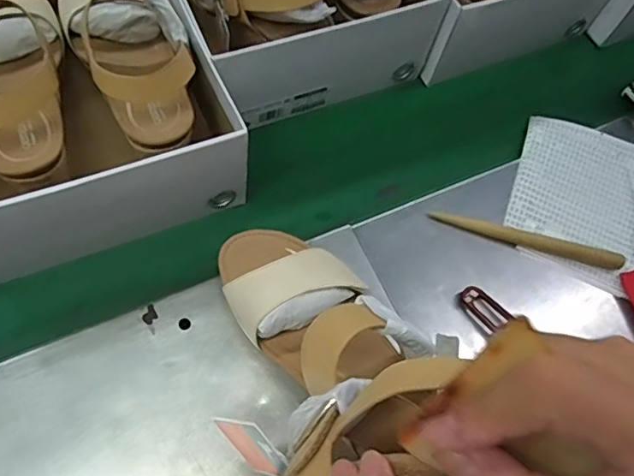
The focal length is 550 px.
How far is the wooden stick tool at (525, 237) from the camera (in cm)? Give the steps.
Edges: (428, 218), (625, 264)
Real size across the line of sight ≈ 18.8 cm
Apparent size = √((625 - 428)² + (264 - 218)²) = 202 px
Distance from the camera = focal length · real size / apparent size = 550 · 18.8 / 202 = 51.2 cm
